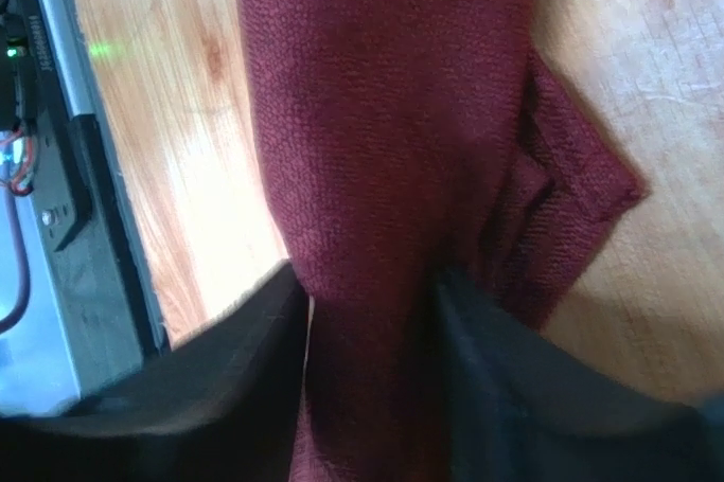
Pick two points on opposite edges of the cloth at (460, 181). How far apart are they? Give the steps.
True size ≈ 6.4 cm
Opposite edges: (269, 202), (629, 164)
Apparent size = √((629 - 269)² + (202 - 164)²) = 362 px
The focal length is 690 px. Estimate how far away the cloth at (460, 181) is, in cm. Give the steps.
Distance = focal length × true size / apparent size = 690 × 6.4 / 362 = 12.2 cm
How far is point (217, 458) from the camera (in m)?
0.070
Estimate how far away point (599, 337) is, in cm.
12.6
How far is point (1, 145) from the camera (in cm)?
42.1
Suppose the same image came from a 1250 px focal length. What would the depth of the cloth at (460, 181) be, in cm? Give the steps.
Distance = focal length × true size / apparent size = 1250 × 6.4 / 362 = 22.1 cm
